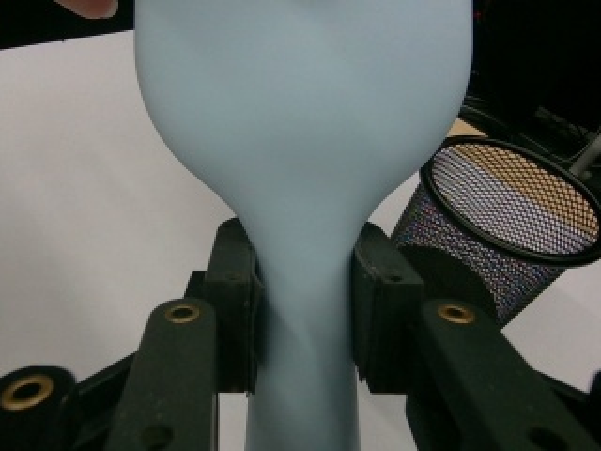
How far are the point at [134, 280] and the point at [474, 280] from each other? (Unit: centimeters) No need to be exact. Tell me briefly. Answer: Somewhere around 19 cm.
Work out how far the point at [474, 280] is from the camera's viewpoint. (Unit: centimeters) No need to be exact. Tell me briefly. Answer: It's roughly 20 cm from the lens.
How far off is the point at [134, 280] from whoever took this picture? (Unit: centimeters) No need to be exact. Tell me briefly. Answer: Roughly 24 cm.
